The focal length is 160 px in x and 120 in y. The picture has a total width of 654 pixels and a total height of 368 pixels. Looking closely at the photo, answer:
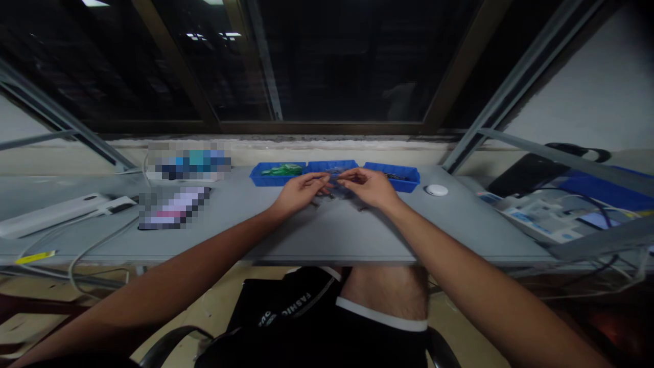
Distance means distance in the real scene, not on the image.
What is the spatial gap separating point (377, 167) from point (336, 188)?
0.513ft

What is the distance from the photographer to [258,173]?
0.456 meters

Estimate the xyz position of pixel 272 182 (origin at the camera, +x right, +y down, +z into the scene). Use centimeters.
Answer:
(-14.9, -0.9, 44.9)

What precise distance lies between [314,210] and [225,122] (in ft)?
1.587

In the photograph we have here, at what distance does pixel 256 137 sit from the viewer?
0.549 m

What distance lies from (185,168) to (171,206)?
0.160 meters

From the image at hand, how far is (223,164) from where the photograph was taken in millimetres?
532

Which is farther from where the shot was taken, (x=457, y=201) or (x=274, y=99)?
(x=274, y=99)

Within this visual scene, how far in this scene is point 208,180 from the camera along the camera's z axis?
49.6cm

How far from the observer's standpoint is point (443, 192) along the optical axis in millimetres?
421

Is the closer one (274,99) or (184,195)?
(184,195)

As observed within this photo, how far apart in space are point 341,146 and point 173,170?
0.513 meters

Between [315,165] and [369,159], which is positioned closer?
[315,165]

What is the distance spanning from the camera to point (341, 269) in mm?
453

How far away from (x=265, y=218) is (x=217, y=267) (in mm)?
113

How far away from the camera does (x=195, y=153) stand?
0.487m

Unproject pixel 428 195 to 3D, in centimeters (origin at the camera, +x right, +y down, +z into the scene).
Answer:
(26.9, 3.7, 42.0)

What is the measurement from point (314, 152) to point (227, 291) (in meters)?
1.152

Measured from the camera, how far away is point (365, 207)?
1.271 ft

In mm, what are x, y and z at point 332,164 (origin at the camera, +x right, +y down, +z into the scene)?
(19, -88, 509)

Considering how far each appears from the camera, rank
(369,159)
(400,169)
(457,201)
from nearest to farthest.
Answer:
(457,201) < (400,169) < (369,159)

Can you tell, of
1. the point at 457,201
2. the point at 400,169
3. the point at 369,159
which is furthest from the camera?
the point at 369,159

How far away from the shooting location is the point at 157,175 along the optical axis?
1.425 ft
